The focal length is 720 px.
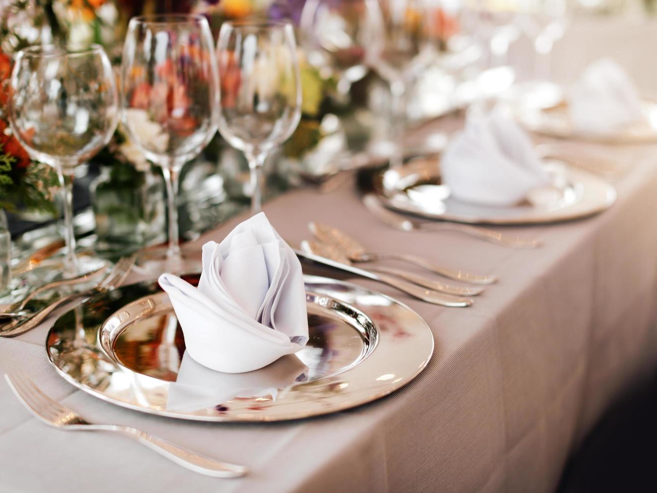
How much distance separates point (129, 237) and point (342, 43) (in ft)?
2.40

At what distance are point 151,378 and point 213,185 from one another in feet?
2.38

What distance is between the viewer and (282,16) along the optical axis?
1500mm

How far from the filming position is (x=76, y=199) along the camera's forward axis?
3.82 ft

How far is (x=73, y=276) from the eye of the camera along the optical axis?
0.88 metres

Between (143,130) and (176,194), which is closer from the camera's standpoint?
(143,130)

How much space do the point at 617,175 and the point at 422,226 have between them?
0.47 metres

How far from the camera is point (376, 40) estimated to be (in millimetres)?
1377

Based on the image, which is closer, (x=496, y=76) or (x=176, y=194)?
(x=176, y=194)

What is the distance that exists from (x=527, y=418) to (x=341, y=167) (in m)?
0.65

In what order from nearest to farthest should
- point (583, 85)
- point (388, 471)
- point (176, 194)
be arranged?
point (388, 471), point (176, 194), point (583, 85)

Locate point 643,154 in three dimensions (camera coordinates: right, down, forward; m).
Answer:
(0.64, -0.19, 1.47)

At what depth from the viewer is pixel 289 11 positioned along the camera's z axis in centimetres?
150

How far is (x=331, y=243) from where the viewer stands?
1.00 metres

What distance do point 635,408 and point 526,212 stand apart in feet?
1.96

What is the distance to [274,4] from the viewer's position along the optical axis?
1.48 meters

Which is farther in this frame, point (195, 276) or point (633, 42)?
point (633, 42)

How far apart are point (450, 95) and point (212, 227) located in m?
1.21

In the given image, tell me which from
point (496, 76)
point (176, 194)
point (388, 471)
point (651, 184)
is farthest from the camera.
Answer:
point (496, 76)

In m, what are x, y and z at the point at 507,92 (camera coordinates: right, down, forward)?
(0.51, -0.43, 2.04)

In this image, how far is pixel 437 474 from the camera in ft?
2.21

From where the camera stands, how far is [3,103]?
87 cm

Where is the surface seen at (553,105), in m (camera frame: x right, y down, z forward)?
(0.58, -0.36, 1.86)
